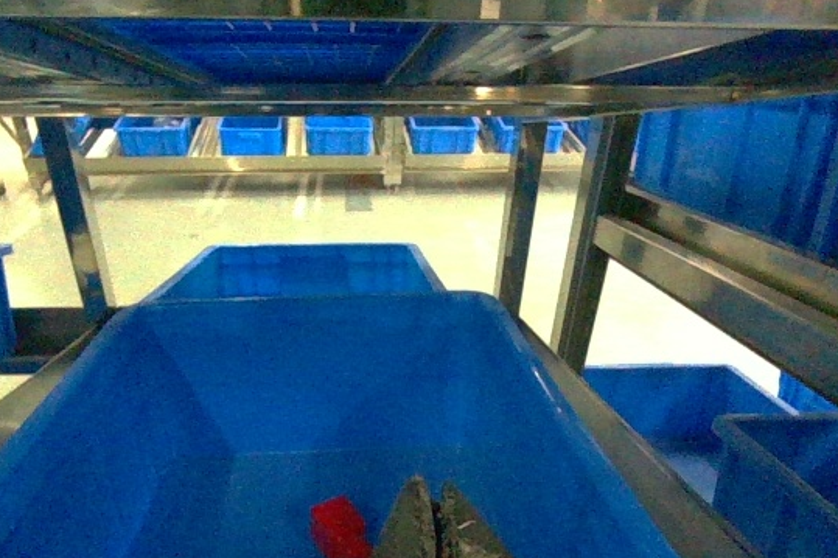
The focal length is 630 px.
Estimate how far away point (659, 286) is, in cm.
75.6
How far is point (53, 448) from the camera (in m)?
0.368
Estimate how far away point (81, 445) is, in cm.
40.7
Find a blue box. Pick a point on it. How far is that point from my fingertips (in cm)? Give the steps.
Where the fingertips would meet: pixel (428, 508), depth ≈ 10.1 cm
Blue box: pixel (227, 272), depth ≈ 98.2 cm
Ahead = object depth − fingertip depth = 98.2 − 10.1 = 88.1 cm
Right of the fingertips ≈ -23.6 cm
Down from the fingertips ≈ -17.1 cm
Distance = √(ahead² + right² + down²) = √(88.1² + (-23.6)² + (-17.1)²) = 92.8 cm
